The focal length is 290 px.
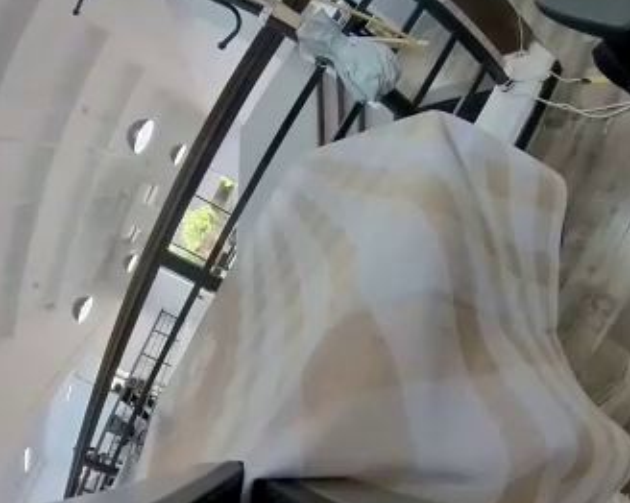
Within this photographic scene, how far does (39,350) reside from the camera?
3.892 meters

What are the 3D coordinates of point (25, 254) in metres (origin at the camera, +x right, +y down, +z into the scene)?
(-4.868, -0.265, 3.565)

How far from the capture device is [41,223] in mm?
3778

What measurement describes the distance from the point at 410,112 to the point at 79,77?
5.166 m

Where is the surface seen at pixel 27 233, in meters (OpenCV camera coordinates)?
(-4.669, -0.618, 3.504)

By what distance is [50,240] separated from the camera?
162.82 inches

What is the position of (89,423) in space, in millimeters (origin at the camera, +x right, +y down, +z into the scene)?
(-1136, 839, 1014)

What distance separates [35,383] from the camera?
3.616 meters

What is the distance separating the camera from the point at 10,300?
11.060ft

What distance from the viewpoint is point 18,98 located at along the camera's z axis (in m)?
2.482

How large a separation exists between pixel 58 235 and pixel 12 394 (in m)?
3.163

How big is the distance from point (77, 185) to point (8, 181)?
157.9 centimetres

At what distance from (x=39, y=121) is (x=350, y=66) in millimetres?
4845

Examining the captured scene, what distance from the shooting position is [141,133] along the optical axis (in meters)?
4.116

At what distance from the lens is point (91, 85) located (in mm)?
3749

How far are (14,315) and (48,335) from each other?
92.4 centimetres

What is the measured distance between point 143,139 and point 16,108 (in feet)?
6.454

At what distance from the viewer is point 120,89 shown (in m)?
4.461
